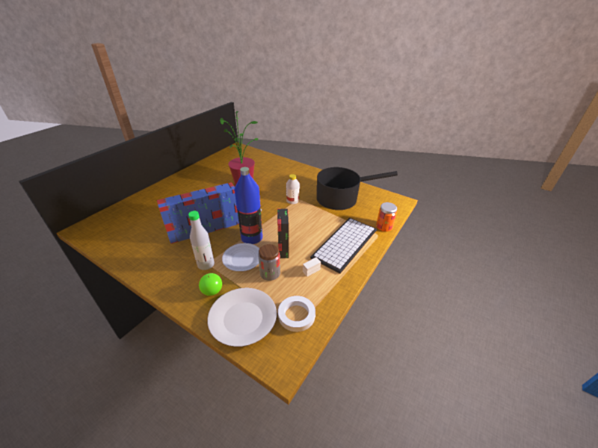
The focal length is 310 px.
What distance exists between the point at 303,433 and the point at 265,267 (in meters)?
0.890

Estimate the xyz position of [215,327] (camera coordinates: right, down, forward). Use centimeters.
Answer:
(-24.8, 30.8, 92.7)

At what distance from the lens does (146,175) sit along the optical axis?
152.4cm

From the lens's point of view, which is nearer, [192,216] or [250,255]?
[192,216]

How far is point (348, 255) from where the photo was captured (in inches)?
45.88

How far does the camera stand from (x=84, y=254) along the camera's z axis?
119.0 centimetres

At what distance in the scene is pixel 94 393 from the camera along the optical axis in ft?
5.010

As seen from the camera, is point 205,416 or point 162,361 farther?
point 162,361

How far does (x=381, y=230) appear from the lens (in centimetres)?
130.3

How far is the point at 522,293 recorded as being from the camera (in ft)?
6.710

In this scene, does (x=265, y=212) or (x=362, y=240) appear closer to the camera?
(x=362, y=240)

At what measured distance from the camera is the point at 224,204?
1.243 metres

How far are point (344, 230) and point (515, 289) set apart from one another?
5.046 ft

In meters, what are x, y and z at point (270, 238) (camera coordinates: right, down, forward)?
(-0.114, 0.059, 1.260)

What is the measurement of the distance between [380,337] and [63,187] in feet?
5.573

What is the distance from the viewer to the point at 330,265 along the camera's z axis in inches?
44.45

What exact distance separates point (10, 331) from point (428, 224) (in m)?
2.920
